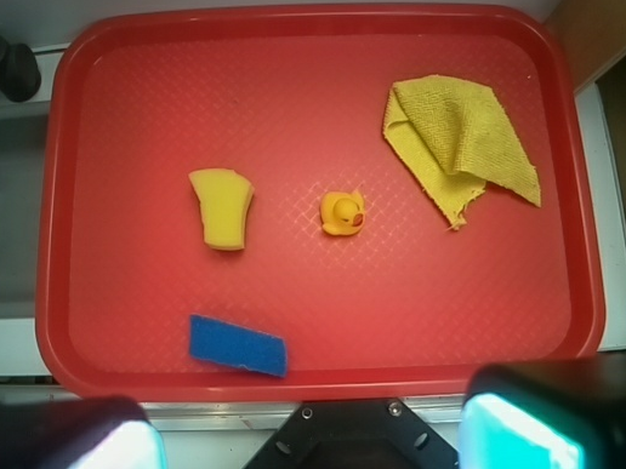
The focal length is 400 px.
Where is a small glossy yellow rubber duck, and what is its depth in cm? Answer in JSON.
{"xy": [343, 212], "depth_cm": 27.6}
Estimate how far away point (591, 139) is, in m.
0.32
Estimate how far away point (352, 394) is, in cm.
27.1
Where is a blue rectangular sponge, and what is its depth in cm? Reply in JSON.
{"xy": [235, 344], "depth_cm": 26.7}
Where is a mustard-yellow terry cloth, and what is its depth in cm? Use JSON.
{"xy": [464, 143], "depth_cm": 27.1}
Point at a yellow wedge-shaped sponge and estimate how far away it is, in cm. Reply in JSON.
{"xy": [223, 206], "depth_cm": 27.2}
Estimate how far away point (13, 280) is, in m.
0.29
